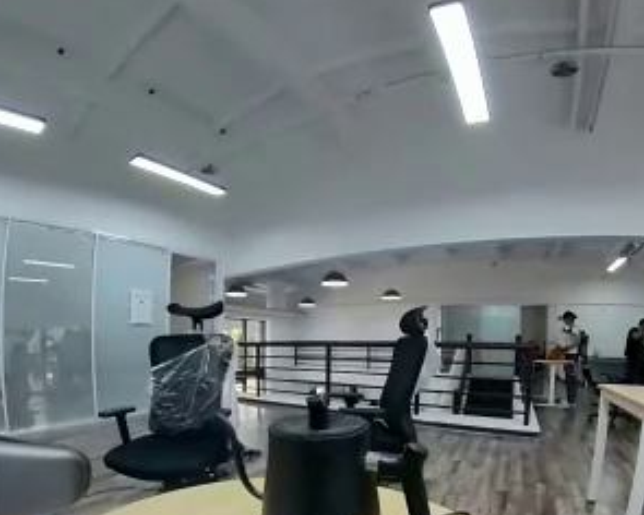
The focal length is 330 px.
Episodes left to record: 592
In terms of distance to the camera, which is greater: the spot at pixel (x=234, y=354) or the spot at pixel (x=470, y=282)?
the spot at pixel (x=470, y=282)
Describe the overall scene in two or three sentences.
This is an indoor office-like space with a pale ceiling, bright strip lights and a wood-look floor. Two high-backed office chairs stand near a table in the foreground, with a railing behind them. A few people and some tables can be seen in the background on the right.
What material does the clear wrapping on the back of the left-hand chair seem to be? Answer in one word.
Plastic
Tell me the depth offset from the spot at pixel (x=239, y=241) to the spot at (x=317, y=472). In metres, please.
-5.44 m
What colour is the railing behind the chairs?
Black
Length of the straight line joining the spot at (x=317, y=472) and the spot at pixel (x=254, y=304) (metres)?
5.77 m
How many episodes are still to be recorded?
592 episodes
